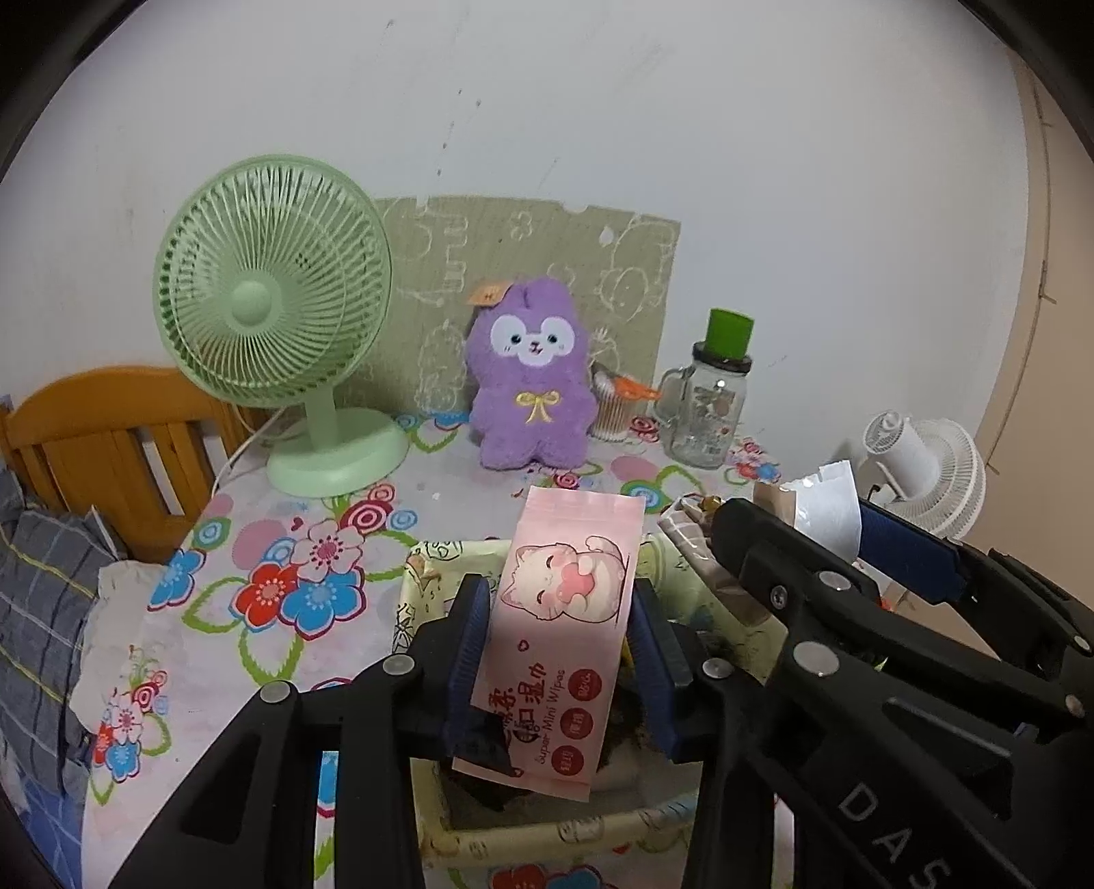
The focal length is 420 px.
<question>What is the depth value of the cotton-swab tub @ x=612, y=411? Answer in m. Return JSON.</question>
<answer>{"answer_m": 0.500}</answer>
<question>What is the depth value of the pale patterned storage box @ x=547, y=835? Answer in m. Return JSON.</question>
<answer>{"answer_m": 0.102}</answer>
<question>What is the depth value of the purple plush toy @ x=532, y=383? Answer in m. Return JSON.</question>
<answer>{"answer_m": 0.423}</answer>
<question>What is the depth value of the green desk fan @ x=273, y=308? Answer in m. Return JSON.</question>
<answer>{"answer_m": 0.239}</answer>
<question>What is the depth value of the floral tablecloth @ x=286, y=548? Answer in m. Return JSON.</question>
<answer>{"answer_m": 0.320}</answer>
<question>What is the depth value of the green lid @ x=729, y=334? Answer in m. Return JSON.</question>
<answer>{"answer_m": 0.409}</answer>
